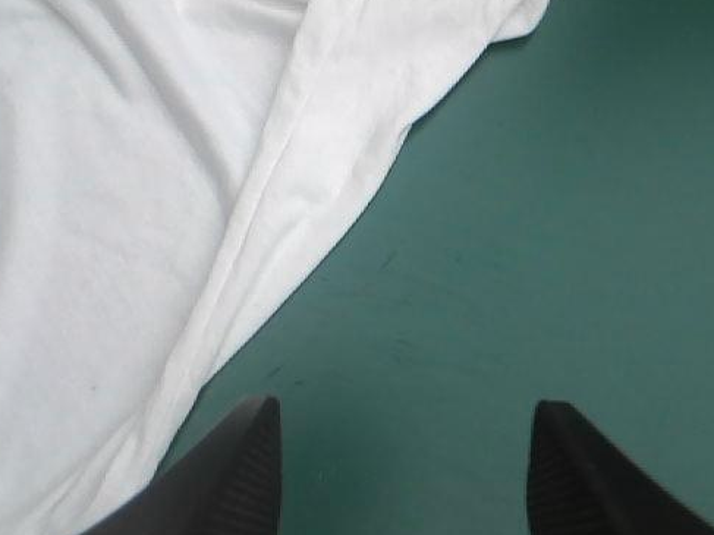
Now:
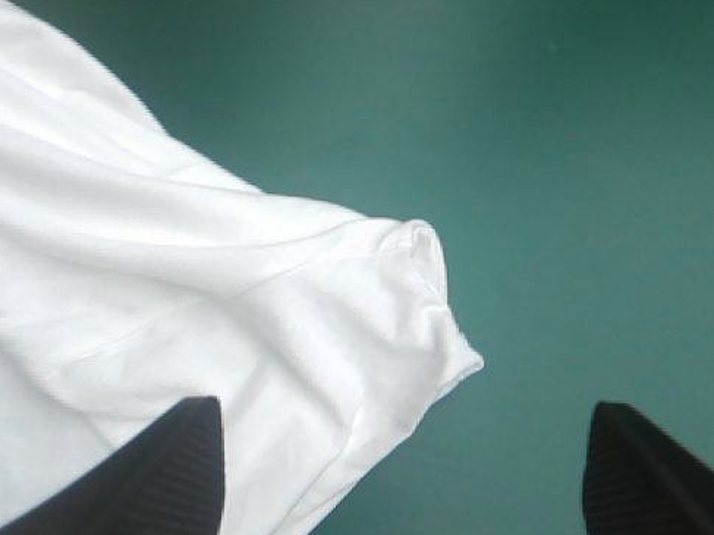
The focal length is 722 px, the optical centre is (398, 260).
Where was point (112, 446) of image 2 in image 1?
[227, 223]
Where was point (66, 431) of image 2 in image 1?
[191, 206]
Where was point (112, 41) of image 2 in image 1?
out of view
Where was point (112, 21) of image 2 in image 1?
out of view
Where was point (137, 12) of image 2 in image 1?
out of view
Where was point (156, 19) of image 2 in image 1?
out of view
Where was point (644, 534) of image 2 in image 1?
on the gripper
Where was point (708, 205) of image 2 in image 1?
out of view
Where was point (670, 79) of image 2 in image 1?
out of view
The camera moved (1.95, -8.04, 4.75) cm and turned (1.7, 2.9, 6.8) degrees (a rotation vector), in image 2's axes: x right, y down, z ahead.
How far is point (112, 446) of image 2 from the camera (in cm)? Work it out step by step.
Match in image 1: (227, 223)
Lens distortion: small
With the camera's turn undone = (227, 223) rotated by (-1.7, -2.9, -6.8) degrees = (186, 267)
Disparity in y = 267 - 446 = -179 px
Pixels from centre = 267 - 260 = 7 px
Depth = (focal length × move down - pixels from centre × move ahead) / disparity = (722 × (-8.04) - 7 × 4.75) / (-179) = (-5804.88 - 33.25) / (-179) = -5838.13 / (-179) = 32.6 cm
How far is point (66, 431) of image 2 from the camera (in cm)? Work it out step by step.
Match in image 1: (191, 206)
Lens distortion: small
With the camera's turn undone = (191, 206) rotated by (-1.7, -2.9, -6.8) degrees = (147, 254)
Disparity in y = 254 - 431 = -177 px
Pixels from centre = 254 - 260 = -6 px
Depth = (focal length × move down - pixels from centre × move ahead) / disparity = (722 × (-8.04) - (-6) × 4.75) / (-177) = (-5804.88 - (-28.5)) / (-177) = -5776.38 / (-177) = 32.6 cm
